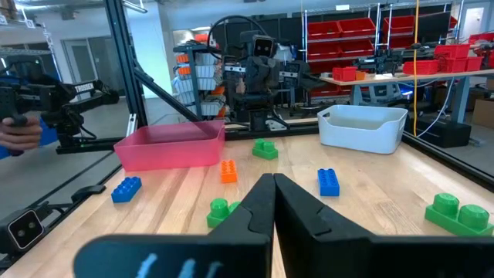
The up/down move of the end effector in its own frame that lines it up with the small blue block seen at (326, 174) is 16.6 cm down.
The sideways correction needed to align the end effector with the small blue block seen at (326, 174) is 13.3 cm to the right.
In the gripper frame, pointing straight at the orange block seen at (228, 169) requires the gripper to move down.
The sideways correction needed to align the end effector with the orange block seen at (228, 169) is 5.2 cm to the left.
